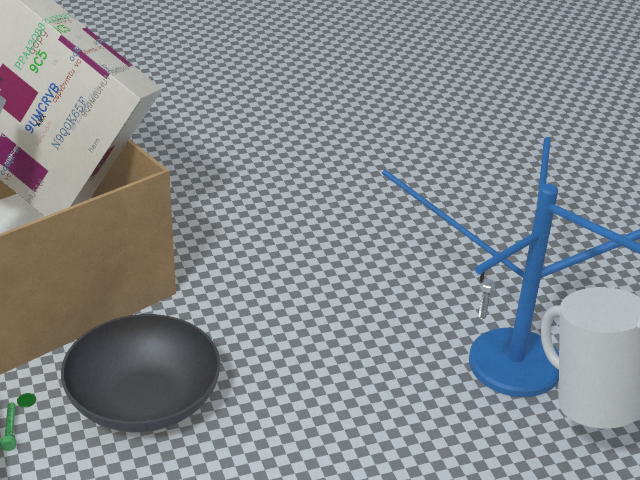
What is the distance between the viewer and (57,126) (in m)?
1.17

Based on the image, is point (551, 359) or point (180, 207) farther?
point (180, 207)

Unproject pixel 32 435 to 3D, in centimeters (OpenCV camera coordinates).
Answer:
(-28.5, 19.4, 108.9)

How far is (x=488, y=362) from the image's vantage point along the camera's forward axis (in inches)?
46.31

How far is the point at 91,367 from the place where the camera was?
3.760 feet

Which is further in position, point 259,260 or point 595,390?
point 259,260

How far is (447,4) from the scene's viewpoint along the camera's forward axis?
1.92 m

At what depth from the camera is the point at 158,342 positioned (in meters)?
1.18

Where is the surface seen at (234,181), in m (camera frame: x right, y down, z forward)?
(-0.113, -0.078, 1.459)

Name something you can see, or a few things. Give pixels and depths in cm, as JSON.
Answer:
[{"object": "mug", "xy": [597, 356], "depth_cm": 98.1}]

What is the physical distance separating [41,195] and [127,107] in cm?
15.1

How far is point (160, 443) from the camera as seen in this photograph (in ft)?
3.56

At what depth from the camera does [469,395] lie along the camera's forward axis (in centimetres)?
115.5

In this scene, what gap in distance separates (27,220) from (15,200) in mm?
44

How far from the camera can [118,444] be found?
108.4cm

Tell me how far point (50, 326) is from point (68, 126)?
213 millimetres

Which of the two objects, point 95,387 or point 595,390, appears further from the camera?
point 95,387

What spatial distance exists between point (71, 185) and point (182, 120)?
41.0cm
